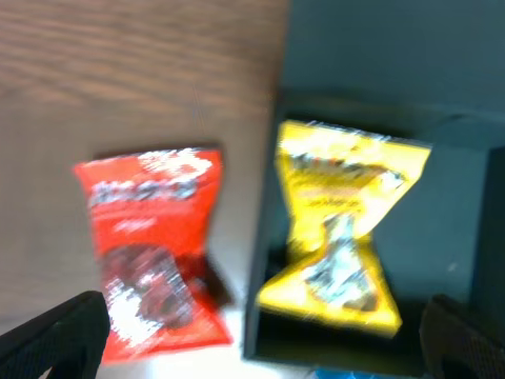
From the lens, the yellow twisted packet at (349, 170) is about ten inches away.
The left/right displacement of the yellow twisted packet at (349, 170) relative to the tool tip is three inches to the right.
